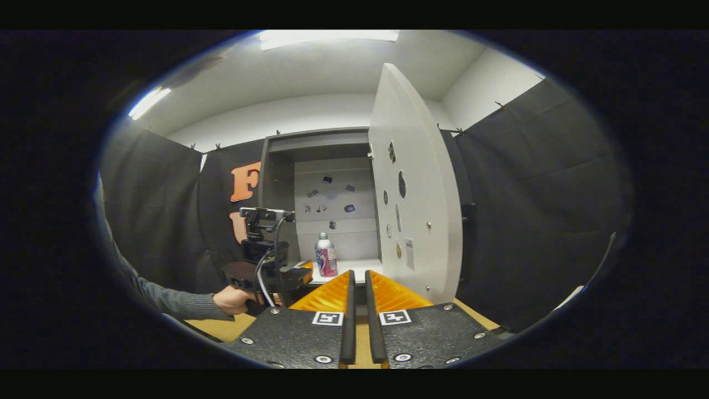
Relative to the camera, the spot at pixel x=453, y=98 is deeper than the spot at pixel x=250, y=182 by 0.54 m.
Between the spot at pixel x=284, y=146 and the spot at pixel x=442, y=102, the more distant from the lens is the spot at pixel x=442, y=102.
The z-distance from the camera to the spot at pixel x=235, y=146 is 1.16 m.
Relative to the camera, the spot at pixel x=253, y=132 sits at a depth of 1.63 m.
